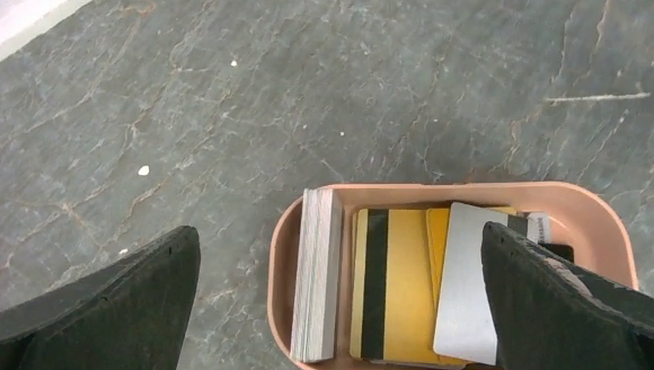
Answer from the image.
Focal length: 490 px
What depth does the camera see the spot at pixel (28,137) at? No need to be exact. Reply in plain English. The spot at pixel (28,137) lies at roughly 14 inches from the camera.
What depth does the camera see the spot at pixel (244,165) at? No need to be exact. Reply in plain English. The spot at pixel (244,165) lies at roughly 13 inches from the camera.
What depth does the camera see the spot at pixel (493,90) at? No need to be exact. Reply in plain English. The spot at pixel (493,90) lies at roughly 13 inches from the camera.
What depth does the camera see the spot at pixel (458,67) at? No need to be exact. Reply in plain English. The spot at pixel (458,67) lies at roughly 13 inches from the camera.
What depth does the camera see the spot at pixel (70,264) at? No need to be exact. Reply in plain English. The spot at pixel (70,264) lies at roughly 13 inches from the camera.
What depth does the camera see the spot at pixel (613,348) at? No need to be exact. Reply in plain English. The spot at pixel (613,348) lies at roughly 3 inches from the camera.
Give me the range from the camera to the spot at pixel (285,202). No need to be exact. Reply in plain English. By my estimate, the spot at pixel (285,202) is 13 inches from the camera.
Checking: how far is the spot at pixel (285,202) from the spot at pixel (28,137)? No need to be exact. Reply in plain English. The vector from the spot at pixel (285,202) to the spot at pixel (28,137) has a length of 8 inches.
